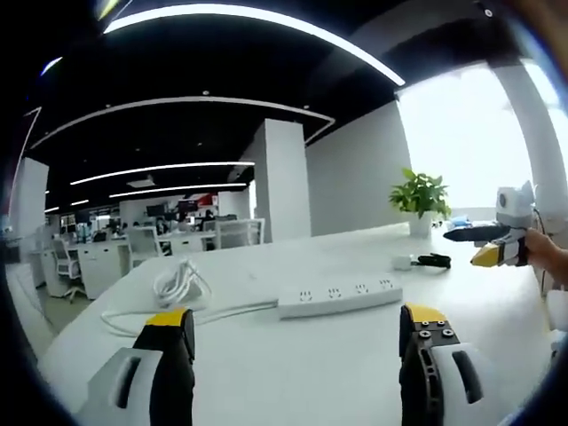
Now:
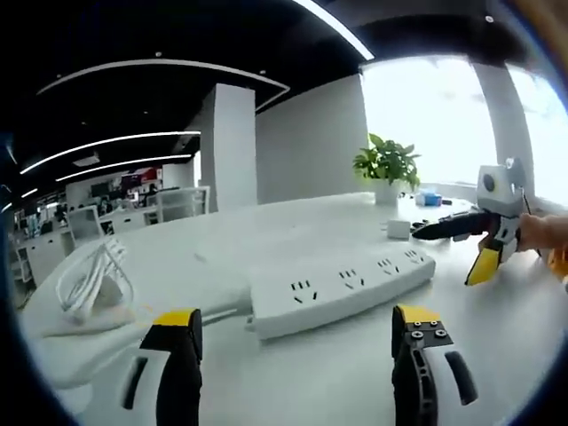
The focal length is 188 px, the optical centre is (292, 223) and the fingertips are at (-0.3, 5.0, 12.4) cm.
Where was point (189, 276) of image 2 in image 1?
[245, 286]
